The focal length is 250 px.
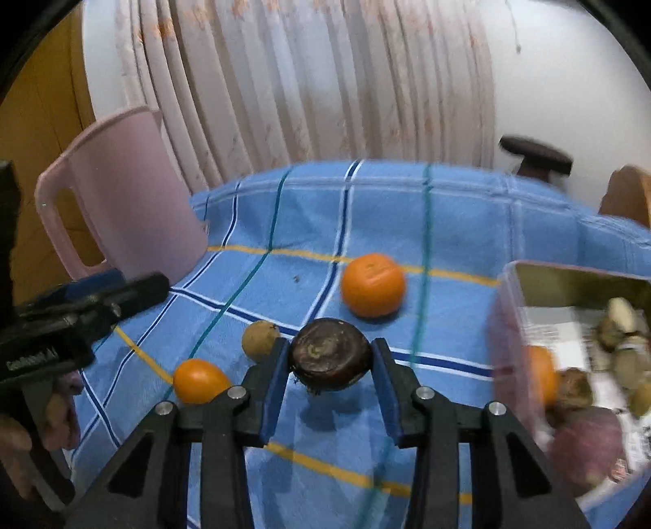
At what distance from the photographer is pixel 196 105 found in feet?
1.99

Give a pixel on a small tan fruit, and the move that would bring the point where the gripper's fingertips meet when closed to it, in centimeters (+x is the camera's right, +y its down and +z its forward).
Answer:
(258, 340), offset (-4.5, 0.2, 2.5)

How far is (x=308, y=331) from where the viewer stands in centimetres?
11.8

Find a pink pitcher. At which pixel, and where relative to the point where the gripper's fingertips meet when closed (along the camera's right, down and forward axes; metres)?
(130, 191), offset (-0.206, -0.128, 0.058)

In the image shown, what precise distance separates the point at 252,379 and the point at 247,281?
15.5cm

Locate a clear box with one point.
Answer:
[578, 358]

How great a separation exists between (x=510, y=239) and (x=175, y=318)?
31.0 cm

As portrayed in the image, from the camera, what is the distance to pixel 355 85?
864mm

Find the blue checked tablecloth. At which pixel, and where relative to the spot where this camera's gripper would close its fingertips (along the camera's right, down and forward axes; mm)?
(366, 204), offset (35, -107, 93)

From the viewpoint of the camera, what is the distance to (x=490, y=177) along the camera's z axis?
18.3 cm

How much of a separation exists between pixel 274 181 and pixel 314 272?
0.430 ft

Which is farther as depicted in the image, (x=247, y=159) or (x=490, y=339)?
(x=247, y=159)

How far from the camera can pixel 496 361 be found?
0.12 m

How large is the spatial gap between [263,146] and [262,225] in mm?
721

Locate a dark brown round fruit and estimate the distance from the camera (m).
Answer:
[330, 355], 0.108 m

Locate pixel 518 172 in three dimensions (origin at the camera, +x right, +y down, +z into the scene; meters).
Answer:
(1.411, -0.796, 1.314)

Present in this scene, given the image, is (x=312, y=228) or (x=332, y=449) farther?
(x=312, y=228)

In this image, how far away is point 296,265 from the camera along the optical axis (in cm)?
23.1

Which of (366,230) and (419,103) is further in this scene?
(419,103)

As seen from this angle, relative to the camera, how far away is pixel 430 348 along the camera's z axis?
0.15 m

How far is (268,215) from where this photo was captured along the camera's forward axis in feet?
0.87

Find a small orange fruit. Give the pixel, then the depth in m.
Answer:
(199, 381), 0.126 m

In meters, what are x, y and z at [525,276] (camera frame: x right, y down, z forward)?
(0.132, -0.003, 0.129)
